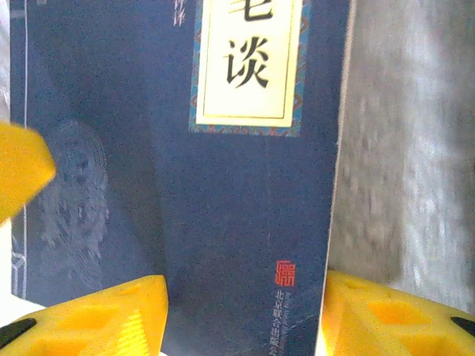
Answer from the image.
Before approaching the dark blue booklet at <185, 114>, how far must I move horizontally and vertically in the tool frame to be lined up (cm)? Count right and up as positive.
(-1.7, 5.2)
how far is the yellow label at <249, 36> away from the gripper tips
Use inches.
3.0
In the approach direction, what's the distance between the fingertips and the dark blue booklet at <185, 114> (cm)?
1.9
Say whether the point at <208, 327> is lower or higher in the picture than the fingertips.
lower
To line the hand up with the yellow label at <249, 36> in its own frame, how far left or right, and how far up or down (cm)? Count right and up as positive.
(0.2, 7.3)
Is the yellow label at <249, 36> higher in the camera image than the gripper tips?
yes
